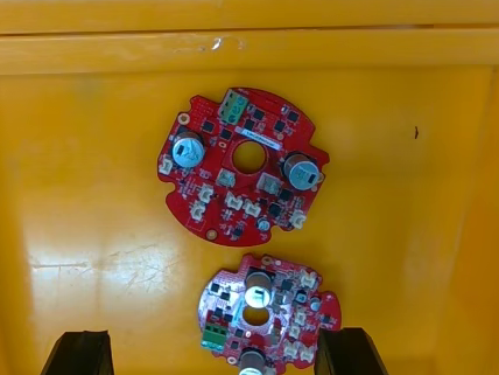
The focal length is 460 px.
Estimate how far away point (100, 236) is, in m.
0.281
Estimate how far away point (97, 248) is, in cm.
28.4
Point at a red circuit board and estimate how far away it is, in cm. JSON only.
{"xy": [216, 200], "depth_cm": 25.8}
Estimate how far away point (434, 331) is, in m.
0.318
